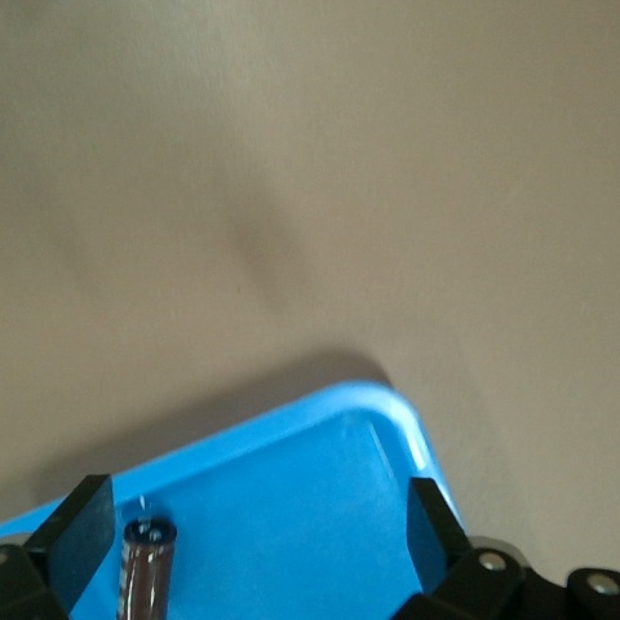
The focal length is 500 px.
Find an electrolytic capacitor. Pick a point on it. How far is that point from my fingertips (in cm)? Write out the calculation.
Where the fingertips would meet: pixel (260, 504), depth ≈ 16.4 cm
Electrolytic capacitor: pixel (149, 536), depth ≈ 27.4 cm
Ahead = object depth − fingertip depth = 27.4 − 16.4 = 11.0 cm
Right of the fingertips ≈ -6.8 cm
Down from the fingertips ≈ 5.9 cm
Total distance = √(ahead² + right² + down²) = √(11.0² + (-6.8)² + 5.9²) = 14.2 cm
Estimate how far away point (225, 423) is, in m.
0.288
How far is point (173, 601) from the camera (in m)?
0.300
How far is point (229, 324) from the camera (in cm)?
28.0
